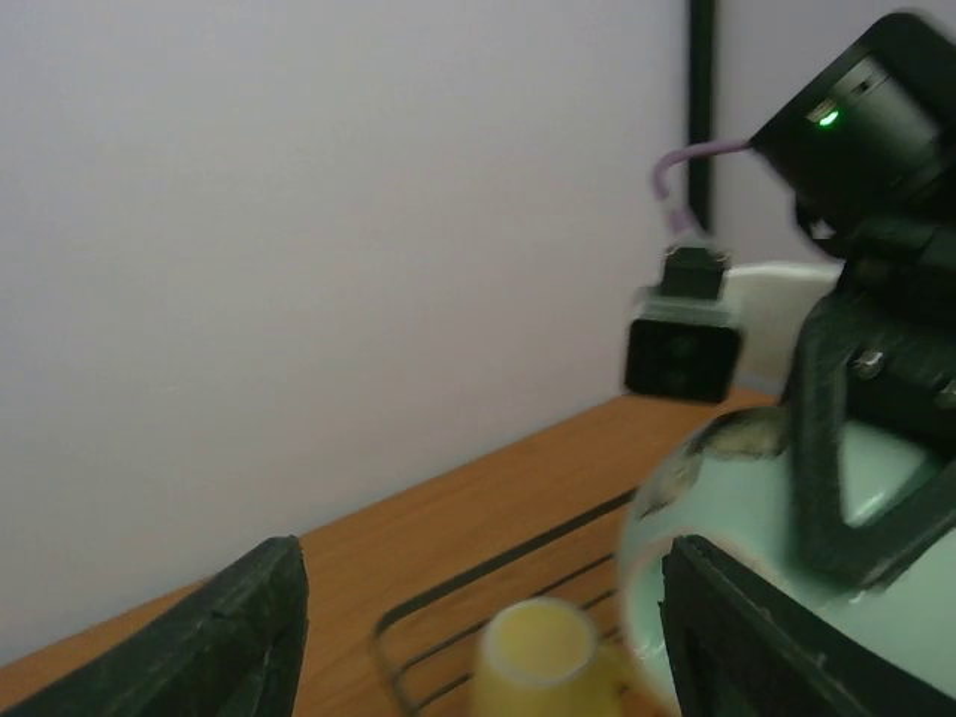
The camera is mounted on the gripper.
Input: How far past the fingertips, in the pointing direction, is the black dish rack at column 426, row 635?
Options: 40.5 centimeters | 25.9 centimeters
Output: 25.9 centimeters
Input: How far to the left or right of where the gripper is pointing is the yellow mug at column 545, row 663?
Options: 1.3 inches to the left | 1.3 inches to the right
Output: 1.3 inches to the right
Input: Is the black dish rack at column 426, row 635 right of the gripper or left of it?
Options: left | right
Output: left
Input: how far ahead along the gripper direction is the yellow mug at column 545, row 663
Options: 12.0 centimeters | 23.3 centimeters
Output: 12.0 centimeters
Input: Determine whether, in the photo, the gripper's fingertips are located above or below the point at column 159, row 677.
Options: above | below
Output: above
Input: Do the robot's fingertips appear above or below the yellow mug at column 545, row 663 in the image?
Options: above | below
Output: above
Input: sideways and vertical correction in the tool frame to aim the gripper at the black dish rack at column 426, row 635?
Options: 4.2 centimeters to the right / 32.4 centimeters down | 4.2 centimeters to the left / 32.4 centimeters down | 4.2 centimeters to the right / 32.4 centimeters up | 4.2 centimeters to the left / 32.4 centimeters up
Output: 4.2 centimeters to the left / 32.4 centimeters down
